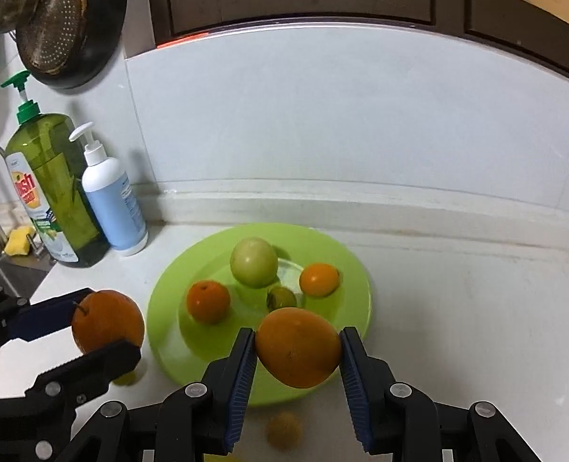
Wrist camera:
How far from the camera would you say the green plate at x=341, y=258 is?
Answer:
The camera is 306 millimetres from the green plate at x=341, y=258.
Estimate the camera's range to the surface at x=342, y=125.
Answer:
307 millimetres.
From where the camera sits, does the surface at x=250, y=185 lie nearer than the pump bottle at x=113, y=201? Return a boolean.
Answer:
False
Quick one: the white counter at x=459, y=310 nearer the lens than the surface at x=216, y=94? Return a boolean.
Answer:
True
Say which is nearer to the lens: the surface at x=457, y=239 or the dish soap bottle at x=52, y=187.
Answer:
Pretty sure it's the dish soap bottle at x=52, y=187.
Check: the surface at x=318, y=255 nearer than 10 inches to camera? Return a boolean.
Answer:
False
